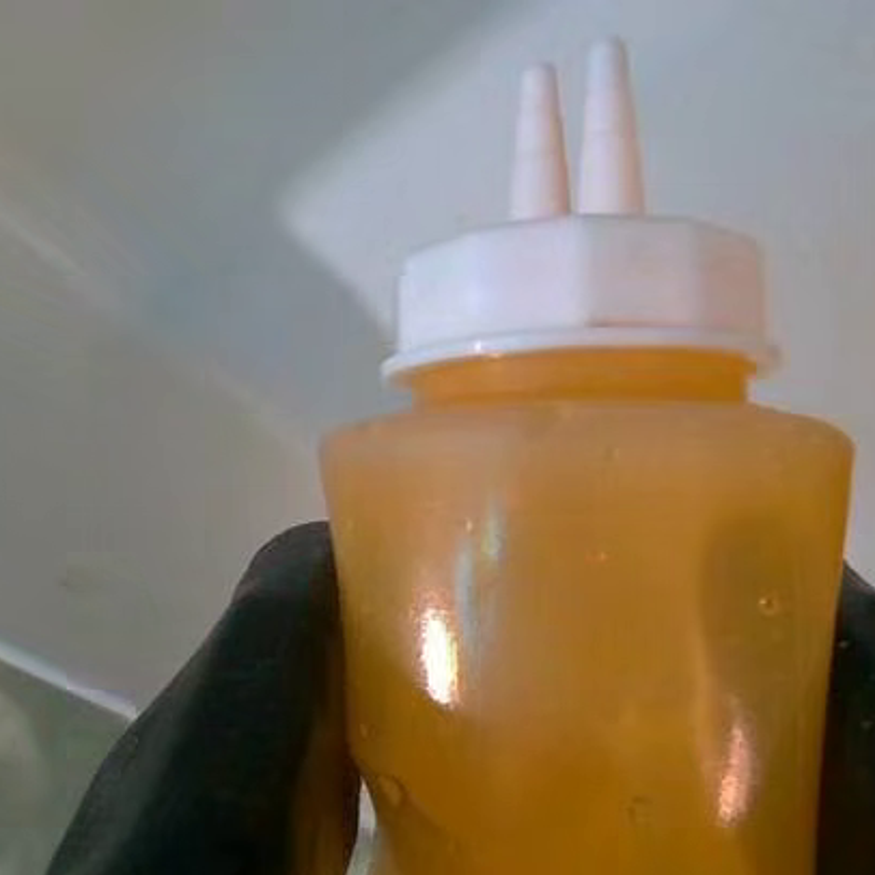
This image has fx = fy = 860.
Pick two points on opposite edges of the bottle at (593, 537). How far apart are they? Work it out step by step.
True size: about 4.3 cm
Edges: (335, 537), (841, 537)
Apparent size = 841 - 335 = 506 px
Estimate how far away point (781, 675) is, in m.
0.07
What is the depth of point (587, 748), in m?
0.07
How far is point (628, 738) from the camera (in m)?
0.07
